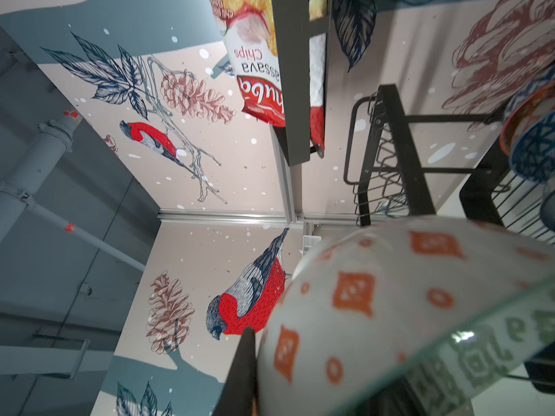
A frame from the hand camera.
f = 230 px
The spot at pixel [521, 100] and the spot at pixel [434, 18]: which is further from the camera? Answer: The spot at pixel [434, 18] sits farther back.
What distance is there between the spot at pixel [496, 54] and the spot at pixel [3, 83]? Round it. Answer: Straight line: 307 cm.
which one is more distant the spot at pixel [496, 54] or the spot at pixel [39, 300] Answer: The spot at pixel [39, 300] is more distant.
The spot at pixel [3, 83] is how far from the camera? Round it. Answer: 179 cm.
